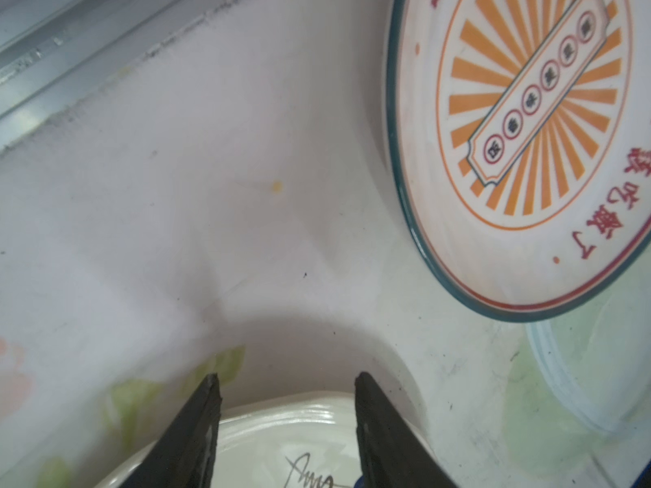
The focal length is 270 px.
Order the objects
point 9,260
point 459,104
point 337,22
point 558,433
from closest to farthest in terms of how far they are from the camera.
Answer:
1. point 9,260
2. point 337,22
3. point 459,104
4. point 558,433

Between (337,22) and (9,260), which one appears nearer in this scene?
(9,260)

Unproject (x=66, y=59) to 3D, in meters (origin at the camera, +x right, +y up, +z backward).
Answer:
(-0.080, 0.053, -0.073)

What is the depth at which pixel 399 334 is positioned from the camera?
15.1cm

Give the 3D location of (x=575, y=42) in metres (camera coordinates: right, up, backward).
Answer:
(0.118, 0.090, -0.145)

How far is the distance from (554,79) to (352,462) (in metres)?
0.201

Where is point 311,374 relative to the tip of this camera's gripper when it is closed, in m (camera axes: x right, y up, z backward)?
(0.006, -0.010, -0.038)

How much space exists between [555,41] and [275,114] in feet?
0.451

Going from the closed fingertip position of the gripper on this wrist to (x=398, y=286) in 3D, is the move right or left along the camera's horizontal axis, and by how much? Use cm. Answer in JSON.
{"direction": "right", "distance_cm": 4.9}

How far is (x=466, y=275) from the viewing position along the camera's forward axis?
13.4 centimetres

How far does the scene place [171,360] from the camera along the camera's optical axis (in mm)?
103

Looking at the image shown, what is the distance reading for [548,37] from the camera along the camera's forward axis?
0.450 ft

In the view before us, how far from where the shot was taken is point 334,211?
4.67 inches

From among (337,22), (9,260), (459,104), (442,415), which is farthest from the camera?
(442,415)

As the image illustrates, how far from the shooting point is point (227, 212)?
100 millimetres

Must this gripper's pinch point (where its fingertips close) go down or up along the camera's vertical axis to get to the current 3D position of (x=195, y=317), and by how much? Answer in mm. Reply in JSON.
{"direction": "up", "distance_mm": 21}

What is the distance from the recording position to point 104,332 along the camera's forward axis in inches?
3.58

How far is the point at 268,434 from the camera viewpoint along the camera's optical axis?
0.124m

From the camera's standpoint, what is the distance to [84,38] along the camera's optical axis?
0.074 metres

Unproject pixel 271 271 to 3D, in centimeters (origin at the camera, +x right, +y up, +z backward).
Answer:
(-2.3, -1.1, -11.2)

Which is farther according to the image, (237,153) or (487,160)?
(487,160)

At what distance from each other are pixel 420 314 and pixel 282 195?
0.318ft

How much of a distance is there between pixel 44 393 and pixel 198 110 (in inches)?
4.33

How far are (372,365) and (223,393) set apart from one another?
2.95 inches

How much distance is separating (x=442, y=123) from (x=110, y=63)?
0.414 ft

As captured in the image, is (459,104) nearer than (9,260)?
No

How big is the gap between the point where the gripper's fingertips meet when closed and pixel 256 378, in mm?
32
